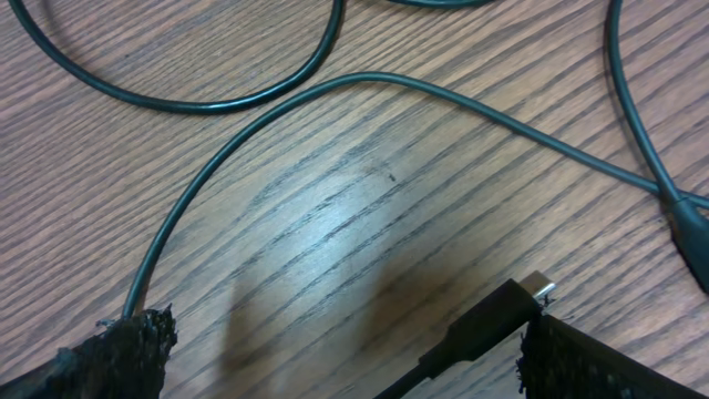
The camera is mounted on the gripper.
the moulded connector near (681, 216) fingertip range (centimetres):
12.9
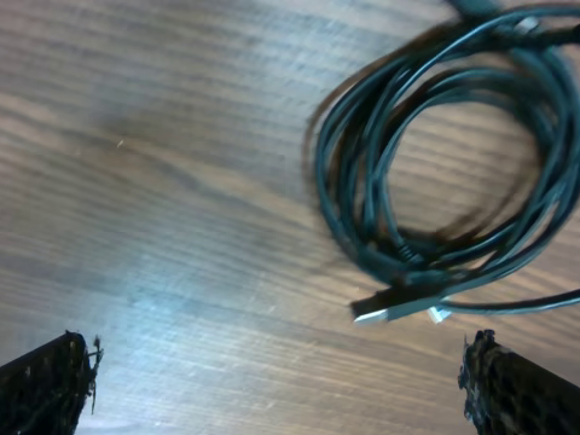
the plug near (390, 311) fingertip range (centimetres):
8.5
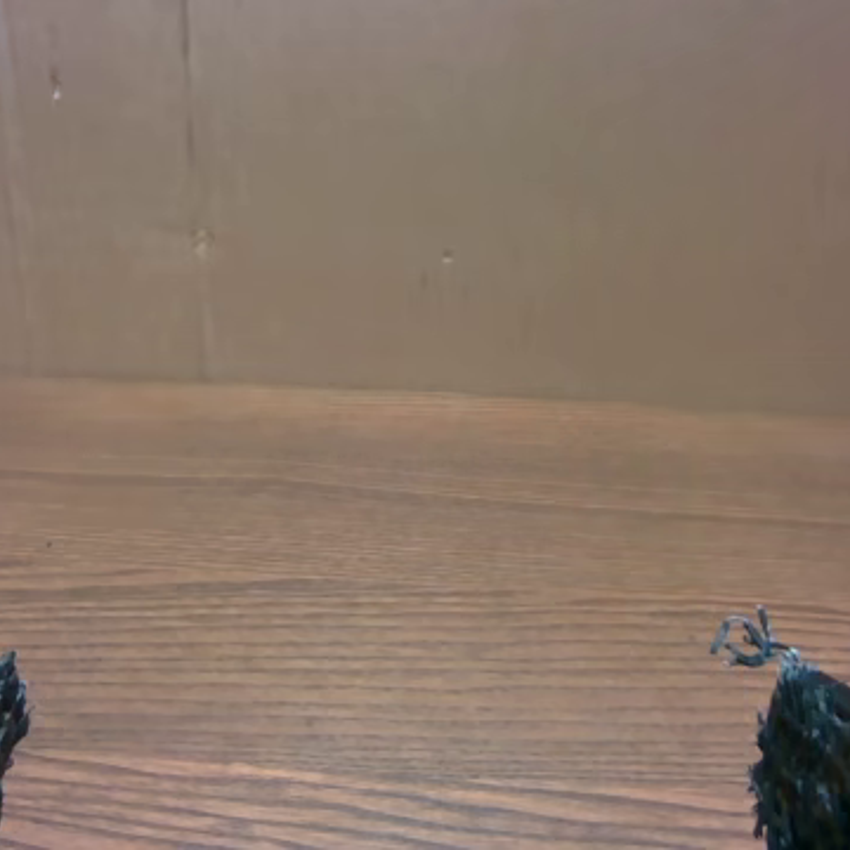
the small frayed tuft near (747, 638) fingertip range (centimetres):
33.8
